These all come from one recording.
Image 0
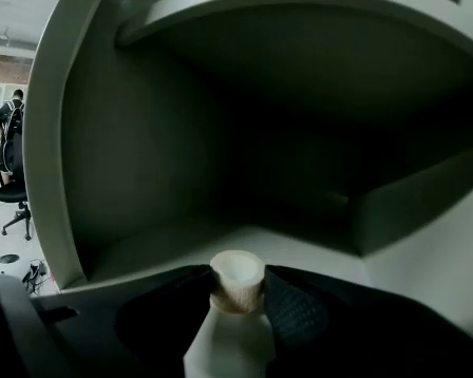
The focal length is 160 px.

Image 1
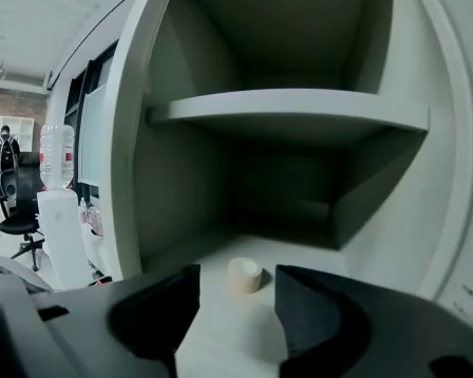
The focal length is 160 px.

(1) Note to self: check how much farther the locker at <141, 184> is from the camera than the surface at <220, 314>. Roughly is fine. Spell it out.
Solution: five centimetres
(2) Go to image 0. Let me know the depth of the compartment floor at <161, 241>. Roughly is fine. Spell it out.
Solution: seventeen centimetres
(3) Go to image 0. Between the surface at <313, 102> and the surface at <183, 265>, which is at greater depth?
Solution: the surface at <313, 102>
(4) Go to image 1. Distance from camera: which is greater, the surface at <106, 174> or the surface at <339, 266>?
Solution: the surface at <339, 266>
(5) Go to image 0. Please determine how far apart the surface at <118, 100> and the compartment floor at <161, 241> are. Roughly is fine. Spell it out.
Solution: fifteen centimetres
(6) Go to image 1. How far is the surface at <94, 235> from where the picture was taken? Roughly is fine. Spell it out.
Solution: one hundred nineteen centimetres
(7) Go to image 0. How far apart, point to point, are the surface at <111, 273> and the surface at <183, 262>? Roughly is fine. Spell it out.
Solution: seven centimetres
